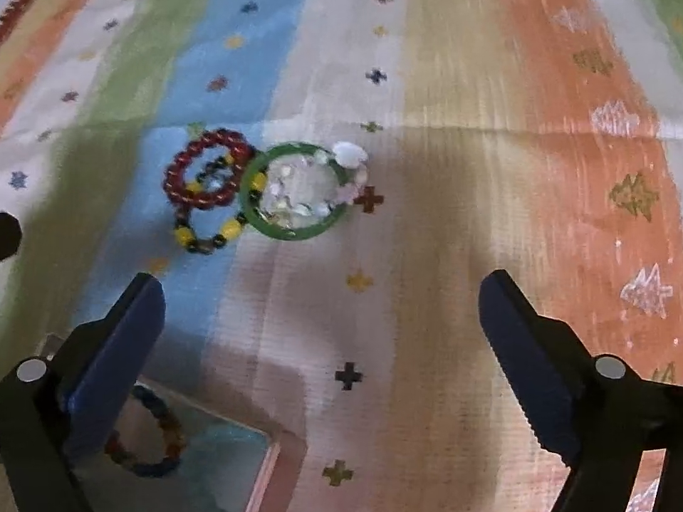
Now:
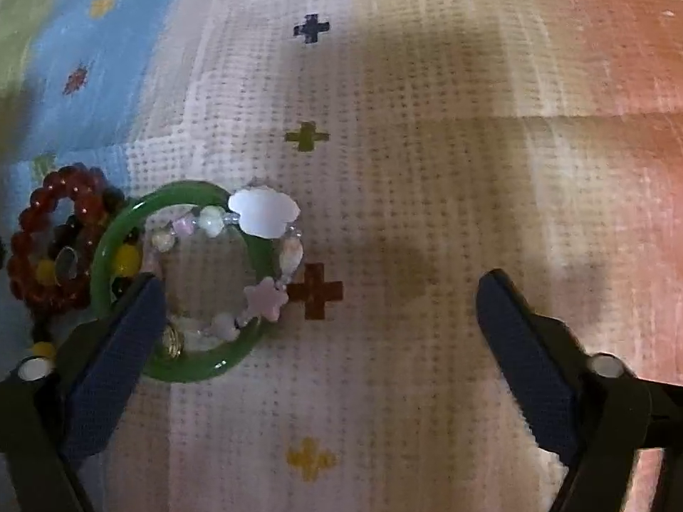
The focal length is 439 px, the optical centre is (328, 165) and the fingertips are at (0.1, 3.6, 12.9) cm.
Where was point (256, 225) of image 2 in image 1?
[344, 159]
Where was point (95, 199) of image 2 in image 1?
[244, 147]
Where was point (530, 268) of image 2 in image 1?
[480, 196]
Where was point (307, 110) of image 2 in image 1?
[372, 115]
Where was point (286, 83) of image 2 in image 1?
[361, 102]
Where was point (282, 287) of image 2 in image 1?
[354, 192]
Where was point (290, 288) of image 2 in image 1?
[358, 194]
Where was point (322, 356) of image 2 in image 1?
[370, 230]
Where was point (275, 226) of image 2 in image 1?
[354, 161]
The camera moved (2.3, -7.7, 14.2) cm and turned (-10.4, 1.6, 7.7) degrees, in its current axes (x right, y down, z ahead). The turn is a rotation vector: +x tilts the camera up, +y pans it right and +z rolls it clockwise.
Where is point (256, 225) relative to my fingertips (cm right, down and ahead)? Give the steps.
Match in image 1: (344, 159)
Lens distortion: small
Corrected for the turn = (344, 159) rotated by (10.4, -1.6, -7.7) degrees = (326, 77)
Parallax in y = 77 - 225 = -148 px
Pixels from centre = 77 - 165 = -88 px
Depth = (focal length * move down - pixels from centre * move ahead) / parallax = (439 * (-7.7) - (-88) * 14.2) / (-148) = (-3380.3 - (-1249.6)) / (-148) = -2130.7 / (-148) = 14.4 cm
Right of the camera = (x - centre x) * depth / focal length = (256 - 328) * 14.4 / 439 = -2.4 cm
Down from the camera = (y - centre y) * depth / focal length = (225 - 165) * 14.4 / 439 = 2.0 cm
Offset = (right, down, depth) - fingertips = (-2.4, 2.0, 14.4) - (0.1, 3.6, 12.9) = (-2.5, -1.6, 1.5) cm
Between the fingers? no
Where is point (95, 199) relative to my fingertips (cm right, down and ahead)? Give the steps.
Match in image 1: (244, 147)
Lens distortion: too large to triangulate
Depth by eye ≈ 17.0 cm
Right of the camera ≈ -10.0 cm
Down from the camera ≈ 1.4 cm
Offset = (right, down, depth) - fingertips = (-10.0, 1.4, 17.0) - (0.1, 3.6, 12.9) = (-10.1, -2.2, 4.1) cm
Between the fingers? no
